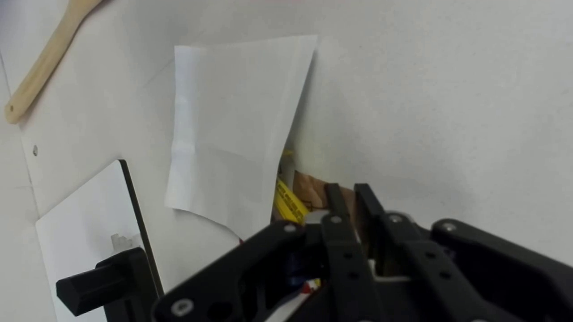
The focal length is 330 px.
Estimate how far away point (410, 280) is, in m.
0.095
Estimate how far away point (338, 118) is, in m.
0.184
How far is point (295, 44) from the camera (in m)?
0.194
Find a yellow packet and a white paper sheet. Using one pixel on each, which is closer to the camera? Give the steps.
Yellow packet: pixel (290, 203), depth ≈ 18.1 cm
White paper sheet: pixel (233, 120), depth ≈ 22.2 cm
Comparison: 18.1 < 22.2
Closer: yellow packet
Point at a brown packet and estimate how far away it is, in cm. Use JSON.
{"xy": [309, 192], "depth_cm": 18.2}
